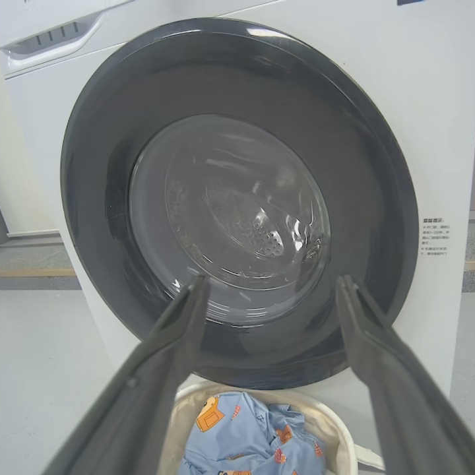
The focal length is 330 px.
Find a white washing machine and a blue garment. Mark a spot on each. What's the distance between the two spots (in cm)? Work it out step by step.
White washing machine: pixel (247, 127), depth ≈ 39.4 cm
Blue garment: pixel (251, 439), depth ≈ 42.9 cm
Gap across the image ≈ 40.3 cm
Depth gap = 42.9 − 39.4 = 3.5 cm
Total distance = √(gap across the image² + depth gap²) = √(40.3² + 3.5²) = 40.5 cm
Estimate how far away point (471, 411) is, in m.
0.65
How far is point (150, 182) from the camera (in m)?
0.48
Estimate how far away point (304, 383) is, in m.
0.46
